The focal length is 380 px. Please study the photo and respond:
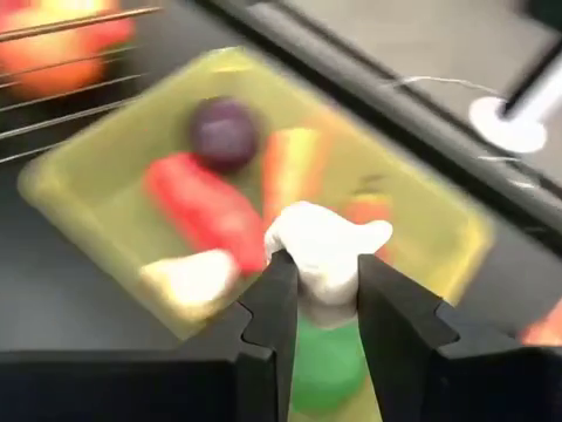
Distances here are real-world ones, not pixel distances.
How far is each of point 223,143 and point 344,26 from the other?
1752mm

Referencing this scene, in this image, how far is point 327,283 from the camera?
9.8 centimetres

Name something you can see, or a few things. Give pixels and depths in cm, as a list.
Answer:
- red chili [203, 201]: 28.4 cm
- garlic [323, 249]: 10.4 cm
- carrot [290, 164]: 30.3 cm
- purple beet [223, 133]: 29.2 cm

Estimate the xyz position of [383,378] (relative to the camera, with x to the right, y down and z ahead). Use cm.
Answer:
(2.3, 3.7, 8.3)

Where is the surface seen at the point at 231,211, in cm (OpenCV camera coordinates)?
(-3.6, 0.0, 28.2)

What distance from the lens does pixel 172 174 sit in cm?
29.1

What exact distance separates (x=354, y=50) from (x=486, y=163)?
5.019 feet

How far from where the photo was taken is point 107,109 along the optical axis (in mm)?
357

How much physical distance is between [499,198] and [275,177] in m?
0.21

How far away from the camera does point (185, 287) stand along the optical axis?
9.85 inches

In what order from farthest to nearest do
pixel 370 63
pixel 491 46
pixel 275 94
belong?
pixel 491 46
pixel 370 63
pixel 275 94

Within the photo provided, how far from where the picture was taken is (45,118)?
0.34 meters

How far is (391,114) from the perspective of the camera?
374 millimetres

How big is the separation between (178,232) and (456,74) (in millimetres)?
1790

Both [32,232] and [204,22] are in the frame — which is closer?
[32,232]

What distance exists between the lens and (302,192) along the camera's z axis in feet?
0.98

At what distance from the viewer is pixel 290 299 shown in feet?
0.26

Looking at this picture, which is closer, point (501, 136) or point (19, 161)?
point (19, 161)
